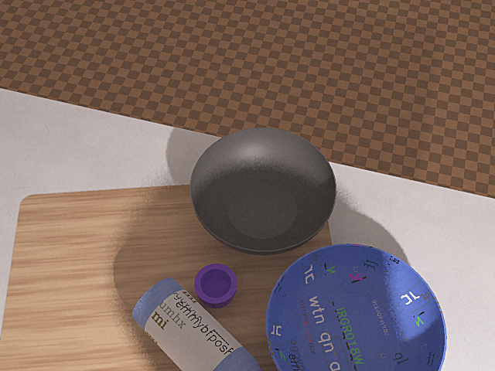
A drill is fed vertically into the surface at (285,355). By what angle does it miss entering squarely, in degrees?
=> 45°
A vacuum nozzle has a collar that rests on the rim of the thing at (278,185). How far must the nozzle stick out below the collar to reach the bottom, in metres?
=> 0.038 m
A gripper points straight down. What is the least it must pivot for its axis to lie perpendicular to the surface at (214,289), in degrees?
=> 0°
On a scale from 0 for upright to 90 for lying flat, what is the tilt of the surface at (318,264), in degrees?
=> 28°
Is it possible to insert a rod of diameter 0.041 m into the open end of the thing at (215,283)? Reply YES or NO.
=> NO
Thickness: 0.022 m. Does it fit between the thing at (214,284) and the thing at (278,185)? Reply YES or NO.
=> NO
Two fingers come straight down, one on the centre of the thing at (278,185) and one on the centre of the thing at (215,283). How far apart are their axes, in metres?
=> 0.088 m
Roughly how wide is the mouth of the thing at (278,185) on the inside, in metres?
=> 0.123 m
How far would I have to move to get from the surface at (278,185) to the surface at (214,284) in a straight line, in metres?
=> 0.114 m
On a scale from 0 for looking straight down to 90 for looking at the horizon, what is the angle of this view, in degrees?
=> 32°
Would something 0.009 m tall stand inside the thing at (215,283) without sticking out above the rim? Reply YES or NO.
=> YES
